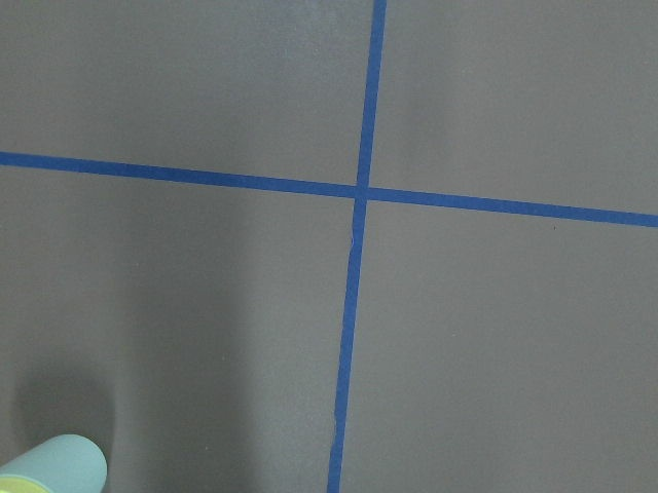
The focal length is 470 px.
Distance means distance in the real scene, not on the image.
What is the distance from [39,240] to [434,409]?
34.5 centimetres

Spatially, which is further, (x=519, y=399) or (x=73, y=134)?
(x=519, y=399)

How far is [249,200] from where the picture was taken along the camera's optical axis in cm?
37.9

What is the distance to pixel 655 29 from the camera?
0.394 m

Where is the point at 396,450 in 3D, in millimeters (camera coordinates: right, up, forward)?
(56, -171, 394)

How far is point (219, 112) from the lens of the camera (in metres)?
0.375

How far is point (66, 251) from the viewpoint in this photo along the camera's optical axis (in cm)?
37.2

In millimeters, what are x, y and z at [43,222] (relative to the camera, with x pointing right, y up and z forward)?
(-223, 17, 370)

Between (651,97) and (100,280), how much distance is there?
47.7cm

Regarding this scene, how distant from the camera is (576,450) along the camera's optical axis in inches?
15.90

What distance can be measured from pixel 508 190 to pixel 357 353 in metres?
0.184

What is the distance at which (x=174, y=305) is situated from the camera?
37.9 centimetres

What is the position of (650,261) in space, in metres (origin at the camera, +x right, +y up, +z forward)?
(0.274, -0.014, 0.403)

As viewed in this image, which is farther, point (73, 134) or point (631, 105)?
point (631, 105)

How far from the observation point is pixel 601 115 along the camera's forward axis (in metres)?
0.395

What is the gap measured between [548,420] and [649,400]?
92 millimetres

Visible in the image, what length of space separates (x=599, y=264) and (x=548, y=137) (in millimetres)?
116

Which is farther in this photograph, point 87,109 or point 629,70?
point 629,70

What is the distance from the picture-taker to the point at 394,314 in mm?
390

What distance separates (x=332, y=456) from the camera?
39.0 cm

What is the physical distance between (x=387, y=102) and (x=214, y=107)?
0.138 meters
